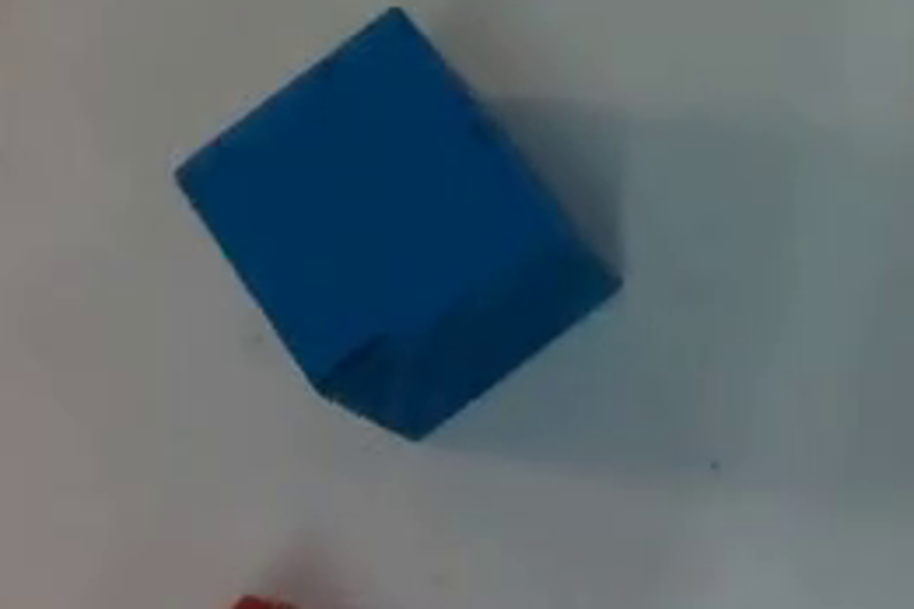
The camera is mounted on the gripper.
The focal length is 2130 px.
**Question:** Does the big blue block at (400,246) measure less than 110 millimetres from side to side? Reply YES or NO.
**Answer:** YES.

